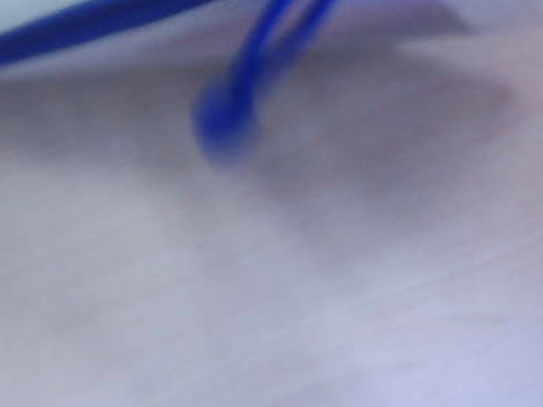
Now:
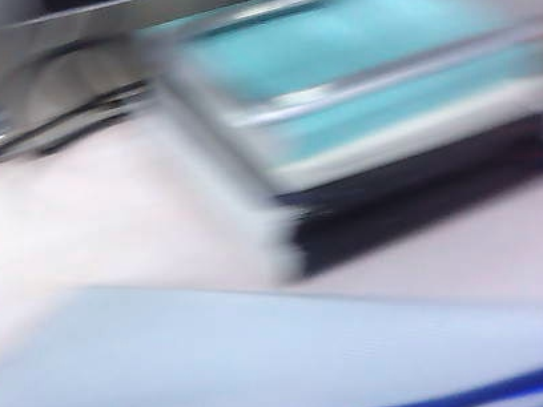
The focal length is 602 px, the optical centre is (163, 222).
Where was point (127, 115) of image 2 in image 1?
out of view
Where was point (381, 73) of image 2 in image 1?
out of view
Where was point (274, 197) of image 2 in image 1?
out of view
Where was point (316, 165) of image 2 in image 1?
out of view
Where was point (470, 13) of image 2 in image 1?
out of view
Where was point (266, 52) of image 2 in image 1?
out of view
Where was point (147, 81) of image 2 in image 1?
out of view
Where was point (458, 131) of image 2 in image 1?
out of view
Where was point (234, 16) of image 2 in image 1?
out of view
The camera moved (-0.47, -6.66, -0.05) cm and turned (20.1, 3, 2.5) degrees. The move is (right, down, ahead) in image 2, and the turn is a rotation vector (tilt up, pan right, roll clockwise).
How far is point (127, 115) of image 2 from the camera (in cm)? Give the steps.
Same point in image 1: out of view, so can't triangulate
Estimated depth ≈ 55.6 cm
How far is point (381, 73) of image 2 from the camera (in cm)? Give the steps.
Same point in image 1: out of view, so can't triangulate
Estimated depth ≈ 41.3 cm
